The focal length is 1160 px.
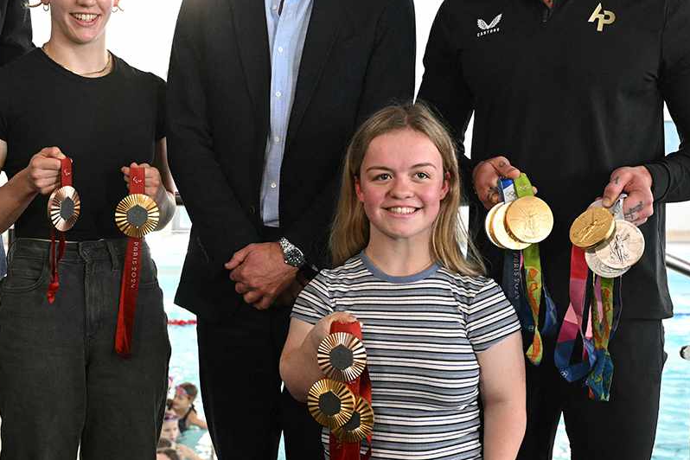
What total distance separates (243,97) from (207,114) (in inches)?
3.5

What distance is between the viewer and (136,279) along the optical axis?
7.51 ft

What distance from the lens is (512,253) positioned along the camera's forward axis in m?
2.32

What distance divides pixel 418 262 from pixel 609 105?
0.50 metres

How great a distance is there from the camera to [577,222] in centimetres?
222

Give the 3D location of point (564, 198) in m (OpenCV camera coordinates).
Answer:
(0.43, -0.06, 2.33)

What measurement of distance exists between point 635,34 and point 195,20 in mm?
888

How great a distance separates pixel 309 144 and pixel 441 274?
0.41 m

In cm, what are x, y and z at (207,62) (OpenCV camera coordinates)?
(-29, -35, 242)

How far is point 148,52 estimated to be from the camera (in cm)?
1720

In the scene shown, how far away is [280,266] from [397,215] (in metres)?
0.29

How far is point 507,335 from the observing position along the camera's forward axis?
2.14 m

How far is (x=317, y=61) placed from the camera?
7.80 ft

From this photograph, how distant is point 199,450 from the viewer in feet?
22.9

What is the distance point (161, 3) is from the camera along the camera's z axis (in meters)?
17.3

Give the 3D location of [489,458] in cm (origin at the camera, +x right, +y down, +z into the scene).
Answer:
(25, 40, 211)

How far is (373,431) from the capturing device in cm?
209

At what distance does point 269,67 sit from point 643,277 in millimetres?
854
